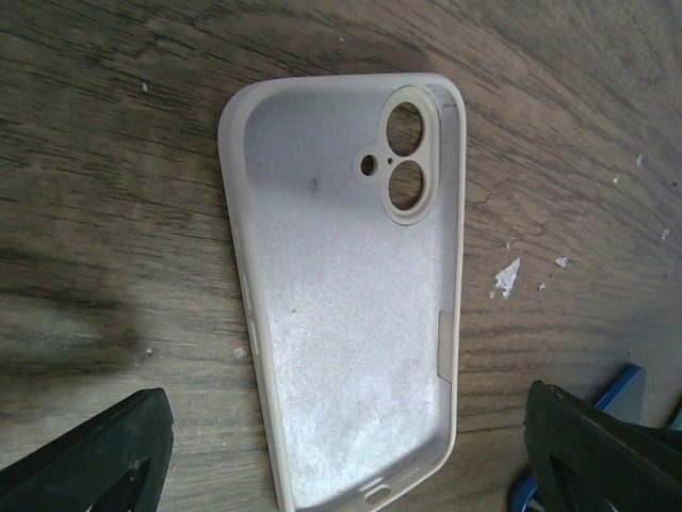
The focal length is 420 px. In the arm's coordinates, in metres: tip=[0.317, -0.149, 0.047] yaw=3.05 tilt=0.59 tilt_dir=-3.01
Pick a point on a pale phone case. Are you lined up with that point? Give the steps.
Pale phone case: at (346, 300)
Going straight down, the gripper lands at: (277, 343)
Error right in the image: about 0.025 m
Error up in the image: about 0.007 m
Image right, in the arm's axes = (cos(yaw), sin(yaw)) = (cos(3.05), sin(3.05)) = (-0.996, 0.091)
Image up, in the arm's axes = (-sin(yaw), cos(yaw)) = (-0.091, -0.996)
Move = error right * image right + error up * image up = 0.025 * (-0.996, 0.091) + 0.007 * (-0.091, -0.996) = (-0.026, -0.005) m
New position = tip + move = (0.317, -0.149) + (-0.026, -0.005) = (0.291, -0.154) m
Distance to move = sqrt((-0.026)^2 + (-0.005)^2) = 0.026 m
Lined up (within 0.02 m)? 0.026 >= 0.02, so no
